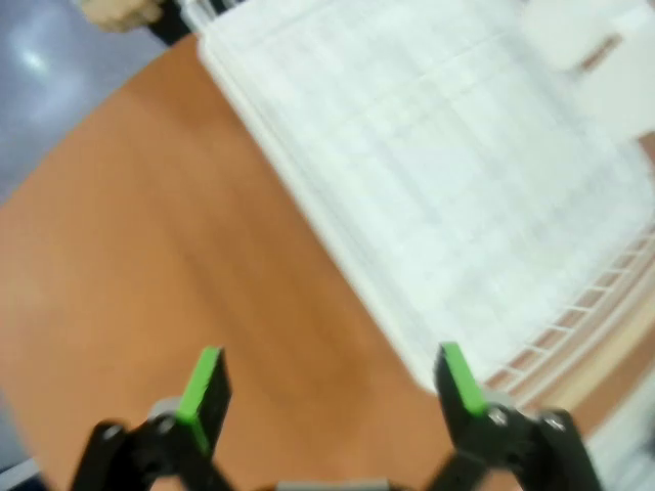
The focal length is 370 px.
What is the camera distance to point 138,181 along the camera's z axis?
327 mm

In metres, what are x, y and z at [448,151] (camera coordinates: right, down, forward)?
(0.111, -0.090, 0.316)

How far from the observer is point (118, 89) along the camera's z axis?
1.113 feet

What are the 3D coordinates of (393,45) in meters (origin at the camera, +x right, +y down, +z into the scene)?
(0.067, -0.205, 0.328)

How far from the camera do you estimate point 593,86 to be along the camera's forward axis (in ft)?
0.749

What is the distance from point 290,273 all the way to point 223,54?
23.2 cm

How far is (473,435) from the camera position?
0.089 metres

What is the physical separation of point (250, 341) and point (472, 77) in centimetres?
32.6

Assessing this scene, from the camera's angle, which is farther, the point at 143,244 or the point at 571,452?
the point at 143,244

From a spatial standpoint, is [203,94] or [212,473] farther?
[203,94]

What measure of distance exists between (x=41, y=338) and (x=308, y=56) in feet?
1.342

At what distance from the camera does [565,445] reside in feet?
0.252

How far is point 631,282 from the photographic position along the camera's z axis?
299 mm

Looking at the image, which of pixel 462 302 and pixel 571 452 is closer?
pixel 571 452

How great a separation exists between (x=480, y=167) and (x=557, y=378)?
217 millimetres

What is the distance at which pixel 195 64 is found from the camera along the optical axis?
1.106ft

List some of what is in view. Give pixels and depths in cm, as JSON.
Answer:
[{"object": "rack", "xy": [430, 153], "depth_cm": 31.7}]

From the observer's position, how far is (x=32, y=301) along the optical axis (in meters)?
0.318
